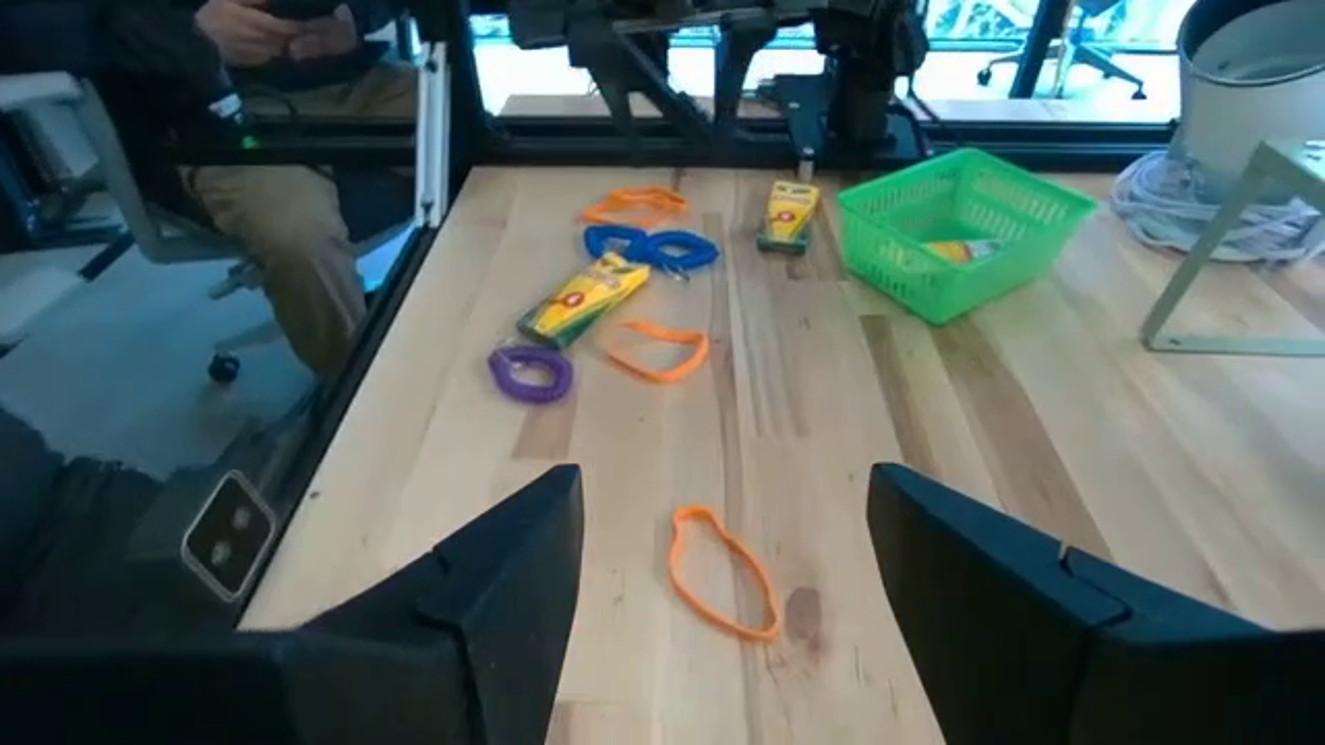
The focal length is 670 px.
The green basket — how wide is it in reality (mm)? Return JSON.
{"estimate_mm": 164}

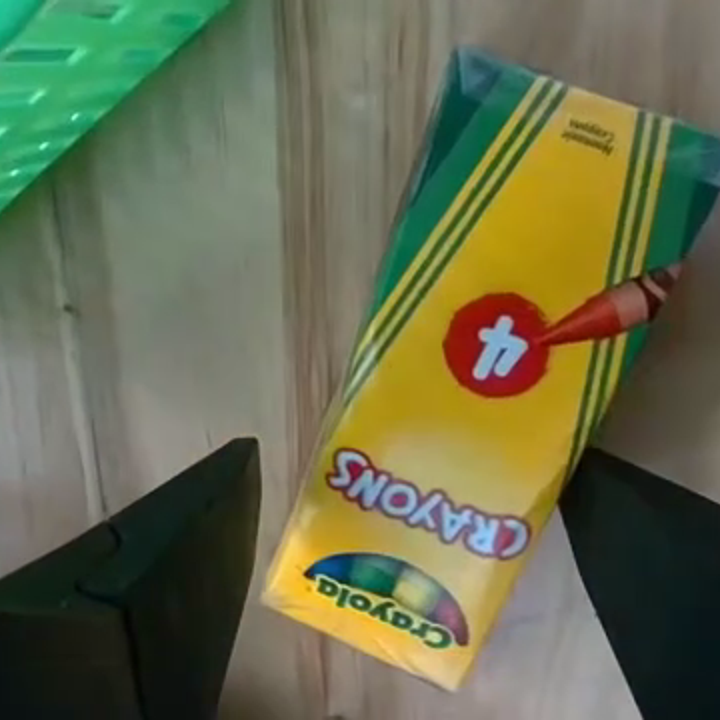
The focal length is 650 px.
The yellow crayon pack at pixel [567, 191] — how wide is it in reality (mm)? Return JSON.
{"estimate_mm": 34}

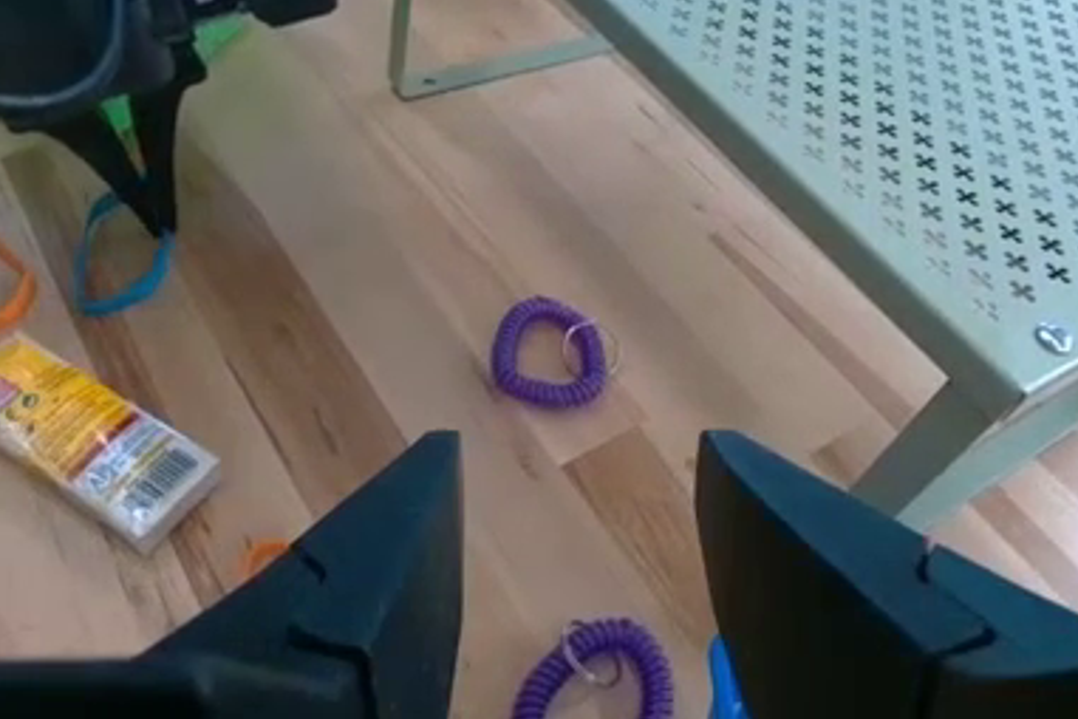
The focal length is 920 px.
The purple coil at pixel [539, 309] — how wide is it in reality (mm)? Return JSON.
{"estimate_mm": 48}

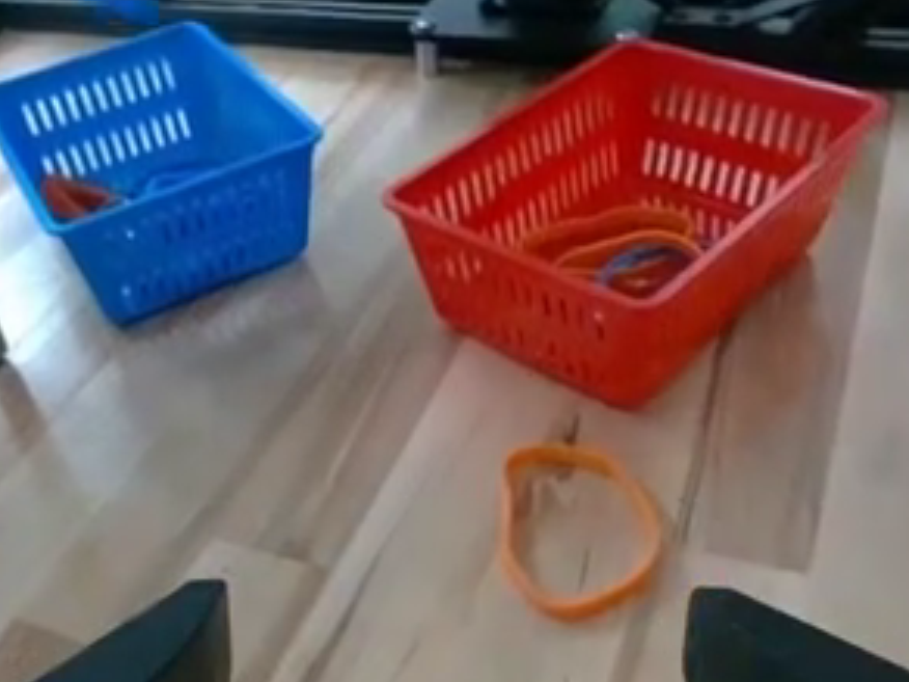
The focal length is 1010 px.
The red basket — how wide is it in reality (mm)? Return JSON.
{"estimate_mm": 163}

